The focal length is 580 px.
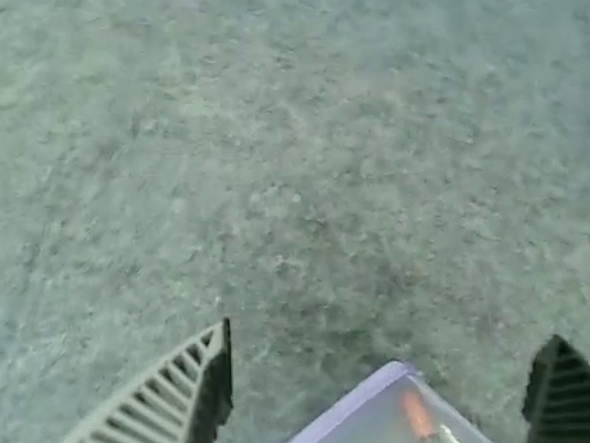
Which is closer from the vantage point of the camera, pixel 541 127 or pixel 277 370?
pixel 277 370

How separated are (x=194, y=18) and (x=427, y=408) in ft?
0.821

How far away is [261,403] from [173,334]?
52 millimetres

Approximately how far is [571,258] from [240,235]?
0.193 metres

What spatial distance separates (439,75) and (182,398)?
1.020 ft

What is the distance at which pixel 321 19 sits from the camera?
361 millimetres

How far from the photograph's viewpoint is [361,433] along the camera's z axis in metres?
0.274

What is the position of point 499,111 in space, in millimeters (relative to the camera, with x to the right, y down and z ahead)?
(127, -68, 366)

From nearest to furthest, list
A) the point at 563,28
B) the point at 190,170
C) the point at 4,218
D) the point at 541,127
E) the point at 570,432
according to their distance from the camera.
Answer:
the point at 570,432 < the point at 4,218 < the point at 190,170 < the point at 541,127 < the point at 563,28

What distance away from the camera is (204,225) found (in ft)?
0.965

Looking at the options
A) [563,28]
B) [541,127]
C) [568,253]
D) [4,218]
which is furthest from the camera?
[563,28]

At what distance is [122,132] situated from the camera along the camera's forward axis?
0.994 feet

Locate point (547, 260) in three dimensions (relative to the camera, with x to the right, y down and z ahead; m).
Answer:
(0.144, 0.022, 0.335)

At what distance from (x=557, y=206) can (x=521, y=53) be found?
10.8 cm

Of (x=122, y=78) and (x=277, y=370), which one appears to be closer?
(x=277, y=370)

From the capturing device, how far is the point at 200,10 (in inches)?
13.51

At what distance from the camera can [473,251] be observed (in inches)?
12.82

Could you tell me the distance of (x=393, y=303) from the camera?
30.3cm

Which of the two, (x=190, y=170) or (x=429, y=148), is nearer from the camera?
(x=190, y=170)

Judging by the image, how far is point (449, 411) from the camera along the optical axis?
0.288 meters

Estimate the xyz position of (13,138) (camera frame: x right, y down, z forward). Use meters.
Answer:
(-0.141, -0.042, 0.288)

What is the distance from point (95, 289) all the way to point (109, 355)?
0.105 feet

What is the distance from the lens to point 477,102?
365 mm
